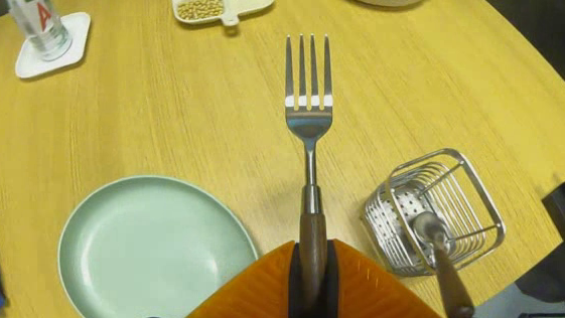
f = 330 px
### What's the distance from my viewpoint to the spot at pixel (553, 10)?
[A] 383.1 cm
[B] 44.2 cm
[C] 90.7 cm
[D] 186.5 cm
[B]

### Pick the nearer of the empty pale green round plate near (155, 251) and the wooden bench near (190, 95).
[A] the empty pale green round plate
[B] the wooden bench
[A]

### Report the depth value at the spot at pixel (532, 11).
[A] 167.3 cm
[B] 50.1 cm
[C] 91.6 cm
[B]

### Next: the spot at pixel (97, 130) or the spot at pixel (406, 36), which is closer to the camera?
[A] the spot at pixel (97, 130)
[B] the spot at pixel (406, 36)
[A]

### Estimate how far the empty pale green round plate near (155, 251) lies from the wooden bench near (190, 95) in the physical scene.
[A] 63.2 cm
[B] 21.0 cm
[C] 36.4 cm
[B]

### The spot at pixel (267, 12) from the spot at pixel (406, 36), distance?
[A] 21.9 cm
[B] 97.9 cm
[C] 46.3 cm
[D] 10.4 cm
[A]

